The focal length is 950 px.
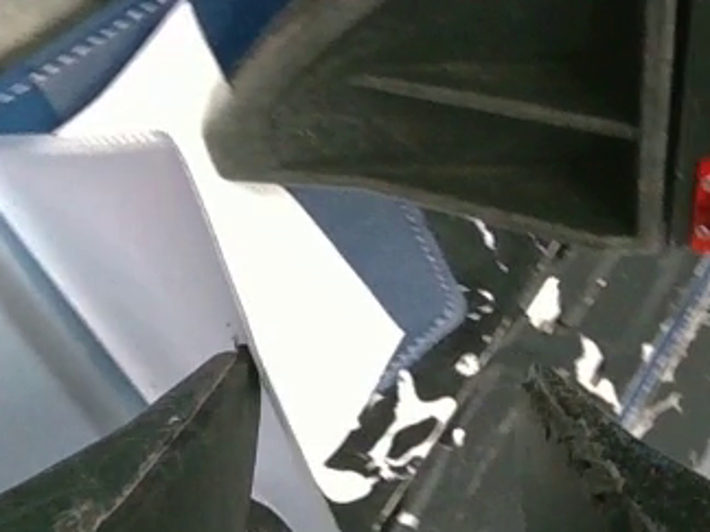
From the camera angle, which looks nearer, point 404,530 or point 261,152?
point 261,152

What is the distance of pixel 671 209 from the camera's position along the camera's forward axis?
0.452ft

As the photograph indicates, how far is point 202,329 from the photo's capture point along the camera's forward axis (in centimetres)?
18.2

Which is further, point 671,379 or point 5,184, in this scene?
point 671,379

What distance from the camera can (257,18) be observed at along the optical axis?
0.190m

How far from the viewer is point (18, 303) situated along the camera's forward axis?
168mm

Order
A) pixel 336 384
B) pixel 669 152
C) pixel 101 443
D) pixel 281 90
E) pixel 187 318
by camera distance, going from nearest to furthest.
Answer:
pixel 101 443 → pixel 669 152 → pixel 281 90 → pixel 187 318 → pixel 336 384

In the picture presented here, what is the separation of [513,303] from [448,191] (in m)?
0.111

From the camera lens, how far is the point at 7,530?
80mm

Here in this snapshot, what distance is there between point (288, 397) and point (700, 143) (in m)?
0.103

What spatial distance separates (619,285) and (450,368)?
2.76 inches

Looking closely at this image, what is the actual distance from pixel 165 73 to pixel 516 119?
6.9 centimetres

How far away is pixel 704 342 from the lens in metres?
0.323

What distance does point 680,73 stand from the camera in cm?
12.2

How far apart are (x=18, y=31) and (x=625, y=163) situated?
0.107 m

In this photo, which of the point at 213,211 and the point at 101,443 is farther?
the point at 213,211

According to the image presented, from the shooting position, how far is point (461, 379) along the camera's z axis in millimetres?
259

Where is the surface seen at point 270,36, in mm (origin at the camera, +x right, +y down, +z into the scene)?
(-14, -38, 157)

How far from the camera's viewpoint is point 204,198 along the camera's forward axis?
0.592 ft

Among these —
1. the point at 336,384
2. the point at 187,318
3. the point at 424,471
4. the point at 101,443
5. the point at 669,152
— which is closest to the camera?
the point at 101,443

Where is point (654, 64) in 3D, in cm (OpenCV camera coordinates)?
(3.9, -2.6, 12.1)

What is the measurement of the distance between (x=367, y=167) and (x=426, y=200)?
0.012m

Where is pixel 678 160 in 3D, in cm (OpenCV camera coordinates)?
(4.6, -1.5, 13.1)
